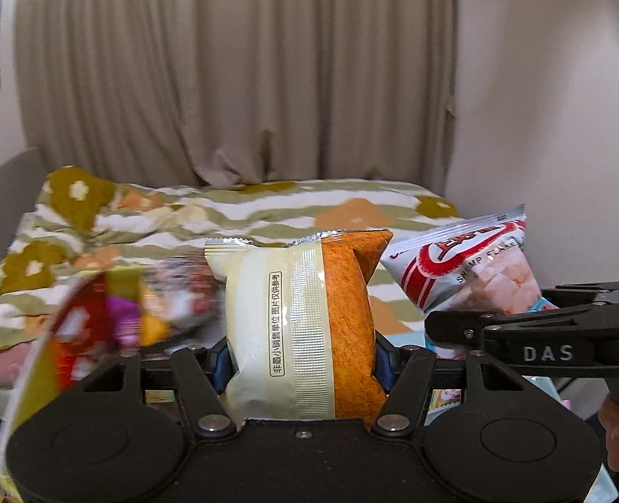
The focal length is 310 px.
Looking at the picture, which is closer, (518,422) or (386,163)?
(518,422)

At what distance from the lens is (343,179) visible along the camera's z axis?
1.33 m

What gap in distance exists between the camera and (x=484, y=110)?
0.99 meters

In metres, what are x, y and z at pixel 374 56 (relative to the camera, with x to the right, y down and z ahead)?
(0.279, -0.834, 1.089)

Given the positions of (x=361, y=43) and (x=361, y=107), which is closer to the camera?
(x=361, y=43)

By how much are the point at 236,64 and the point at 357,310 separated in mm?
1223

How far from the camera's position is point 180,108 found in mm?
1057

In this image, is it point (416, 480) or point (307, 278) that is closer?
point (416, 480)

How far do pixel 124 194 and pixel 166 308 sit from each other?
38.30 inches

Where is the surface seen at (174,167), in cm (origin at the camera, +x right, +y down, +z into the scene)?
(-62.1, -39.6, 127.3)

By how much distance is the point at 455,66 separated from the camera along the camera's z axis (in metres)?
1.10

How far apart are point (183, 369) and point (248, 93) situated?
4.038 ft

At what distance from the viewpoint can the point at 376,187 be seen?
47.44 inches

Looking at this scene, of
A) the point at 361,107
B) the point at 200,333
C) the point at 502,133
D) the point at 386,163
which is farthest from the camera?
the point at 386,163

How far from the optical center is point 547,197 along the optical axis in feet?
2.49

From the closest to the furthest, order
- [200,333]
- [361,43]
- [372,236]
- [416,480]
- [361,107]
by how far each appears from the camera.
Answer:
1. [416,480]
2. [372,236]
3. [200,333]
4. [361,43]
5. [361,107]

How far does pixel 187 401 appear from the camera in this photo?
6.6cm

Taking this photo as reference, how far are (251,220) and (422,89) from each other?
96.6cm

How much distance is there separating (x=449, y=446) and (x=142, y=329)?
11.57 inches

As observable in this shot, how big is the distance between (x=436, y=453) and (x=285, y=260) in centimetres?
9.6

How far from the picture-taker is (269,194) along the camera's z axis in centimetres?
111.6

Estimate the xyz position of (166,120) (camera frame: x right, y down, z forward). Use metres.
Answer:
(-0.611, -0.574, 1.128)

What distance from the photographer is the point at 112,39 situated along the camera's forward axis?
856 millimetres
